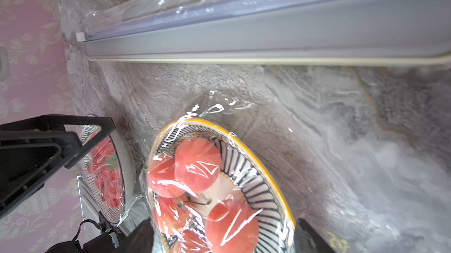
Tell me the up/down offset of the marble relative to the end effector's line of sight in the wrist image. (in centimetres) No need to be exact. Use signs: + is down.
-2
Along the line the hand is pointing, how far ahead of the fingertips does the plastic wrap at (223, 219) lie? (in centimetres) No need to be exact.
5
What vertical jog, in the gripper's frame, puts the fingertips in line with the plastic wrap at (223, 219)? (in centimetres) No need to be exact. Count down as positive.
+5
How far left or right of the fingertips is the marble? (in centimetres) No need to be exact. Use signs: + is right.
+10
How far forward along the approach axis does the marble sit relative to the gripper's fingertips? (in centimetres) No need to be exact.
5
